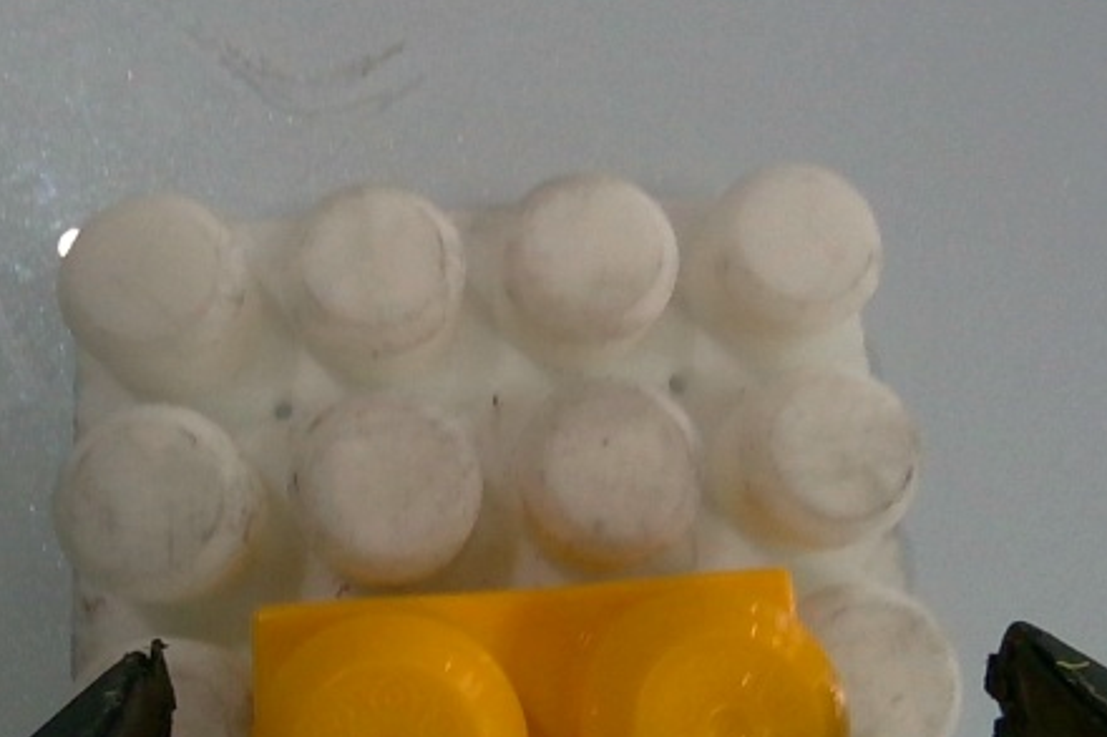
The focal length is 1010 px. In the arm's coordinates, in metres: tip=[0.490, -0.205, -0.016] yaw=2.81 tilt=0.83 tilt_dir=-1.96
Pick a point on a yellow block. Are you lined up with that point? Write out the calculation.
Yellow block: pixel (544, 730)
Going straight down, the gripper lands at: (547, 637)
Gap right in the picture ~ 0.000 m
Gap up in the picture ~ -0.009 m
Picture right, in the arm's axes = (cos(yaw), sin(yaw)) = (cos(2.81), sin(2.81)) = (-0.946, 0.326)
Picture up, in the arm's axes = (-sin(yaw), cos(yaw)) = (-0.326, -0.946)
Move = gap right * picture right + gap up * picture up = 0.000 * (-0.946, 0.326) + (-0.009) * (-0.326, -0.946) = (0.003, 0.009) m
Goal = tip + move = (0.490, -0.205) + (0.003, 0.009) = (0.493, -0.196) m
Length of the move = sqrt(0.003**2 + 0.009**2) = 0.009 m
Lined up (within 0.02 m)? 0.009 < 0.02, so yes
